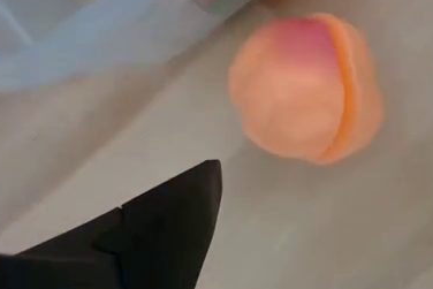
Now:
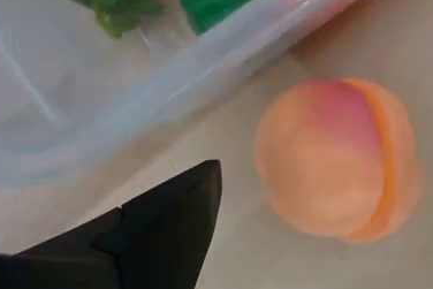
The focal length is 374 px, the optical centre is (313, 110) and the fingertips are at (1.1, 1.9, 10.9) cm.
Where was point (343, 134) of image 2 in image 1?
[306, 63]
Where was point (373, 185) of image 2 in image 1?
[335, 108]
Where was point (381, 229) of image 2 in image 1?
[345, 150]
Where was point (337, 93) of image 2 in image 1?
[302, 29]
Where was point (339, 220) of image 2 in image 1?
[306, 143]
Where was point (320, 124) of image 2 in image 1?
[286, 57]
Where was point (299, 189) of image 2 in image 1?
[270, 116]
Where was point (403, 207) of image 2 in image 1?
[365, 128]
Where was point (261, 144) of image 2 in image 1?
[236, 80]
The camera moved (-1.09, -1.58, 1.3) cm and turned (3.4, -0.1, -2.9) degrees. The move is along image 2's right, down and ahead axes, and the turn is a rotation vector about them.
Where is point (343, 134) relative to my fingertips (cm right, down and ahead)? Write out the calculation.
Same point in image 1: (306, 63)
Lens distortion: small
Without the rotation = (306, 63) rotated by (-3.4, 0.1, 2.9) degrees = (309, 85)
Disparity in y = 85 - 134 = -49 px
Pixels from centre = 85 - 110 = -25 px
Depth = (focal length * move down - pixels from centre * move ahead) / disparity = (374 * (-1.58) - (-25) * 1.3) / (-49) = (-590.92 - (-32.5)) / (-49) = -558.42 / (-49) = 11.4 cm
Right of the camera = (x - centre x) * depth / focal length = (343 - 313) * 11.4 / 374 = 0.9 cm
Down from the camera = (y - centre y) * depth / focal length = (134 - 110) * 11.4 / 374 = 0.7 cm
Offset = (right, down, depth) - fingertips = (0.9, 0.7, 11.4) - (1.1, 1.9, 10.9) = (-0.2, -1.2, 0.5) cm
Would closing now pinch that exact spot? maybe
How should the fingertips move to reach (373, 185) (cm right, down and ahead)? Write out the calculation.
Same point in image 1: (335, 108)
Lens distortion: small
Without the rotation = (335, 108) rotated by (-3.4, 0.1, 2.9) degrees = (335, 131)
Disparity in y = 131 - 185 = -54 px
Pixels from centre = 131 - 110 = 21 px
Depth = (focal length * move down - pixels from centre * move ahead) / disparity = (374 * (-1.58) - 21 * 1.3) / (-54) = (-590.92 - 27.3) / (-54) = -618.22 / (-54) = 11.4 cm
Right of the camera = (x - centre x) * depth / focal length = (373 - 313) * 11.4 / 374 = 1.8 cm
Down from the camera = (y - centre y) * depth / focal length = (185 - 110) * 11.4 / 374 = 2.3 cm
Offset = (right, down, depth) - fingertips = (1.8, 2.3, 11.4) - (1.1, 1.9, 10.9) = (0.7, 0.4, 0.5) cm
Would closing now pinch that exact spot? yes
